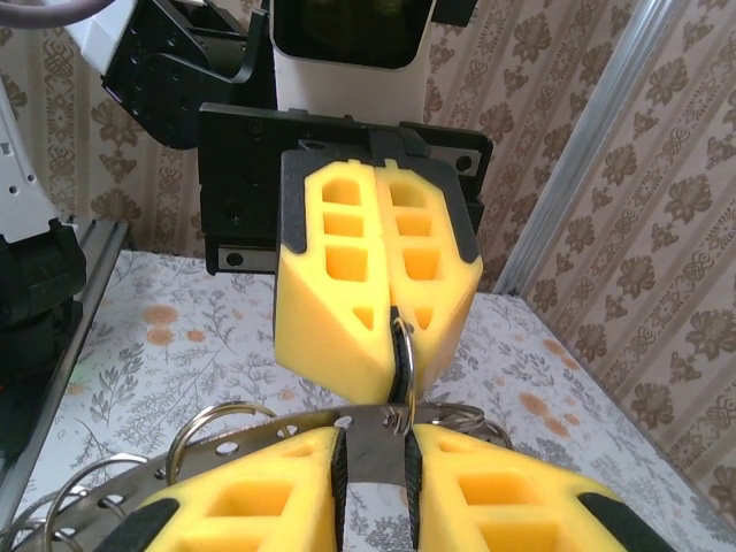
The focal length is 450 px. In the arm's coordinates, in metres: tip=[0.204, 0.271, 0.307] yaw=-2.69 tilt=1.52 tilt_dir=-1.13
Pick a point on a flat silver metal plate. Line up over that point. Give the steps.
Flat silver metal plate: at (376, 437)
Spot straight below the gripper: (371, 459)
Gap right in the image ≈ 0.001 m
Gap up in the image ≈ 0.005 m
Image right, in the arm's axes = (cos(yaw), sin(yaw)) = (cos(-2.69), sin(-2.69)) = (-0.900, -0.436)
Image up, in the arm's axes = (-sin(yaw), cos(yaw)) = (0.436, -0.900)
Move = gap right × image right + gap up × image up = 0.001 × (-0.900, -0.436) + 0.005 × (0.436, -0.900) = (0.001, -0.005) m
Goal = tip + move = (0.204, 0.271) + (0.001, -0.005) = (0.205, 0.266) m
Length of the move = √(0.001² + (-0.005)²) = 0.005 m
Lined up before the move (within 0.02 m)? 0.005 < 0.02, so yes
